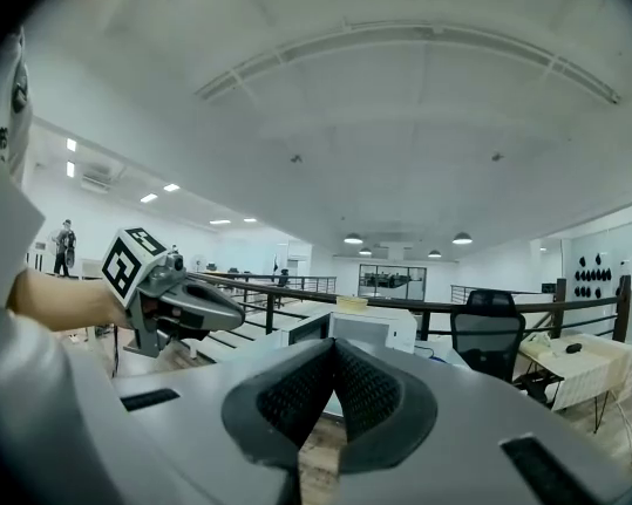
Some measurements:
please estimate depth for pixel (197, 171) about 2.33 metres
please estimate depth for pixel (245, 102) about 2.09 metres
please estimate depth for pixel (337, 307) about 0.95 metres
please estimate depth for pixel (325, 125) about 2.48 metres
please estimate depth for pixel (328, 93) about 1.90 metres
please estimate depth for pixel (333, 106) about 2.10 metres
What's the range from the camera to pixel (416, 186)? about 3.39 metres
Can you estimate how far pixel (245, 102) is from pixel (197, 171)? about 1.24 metres
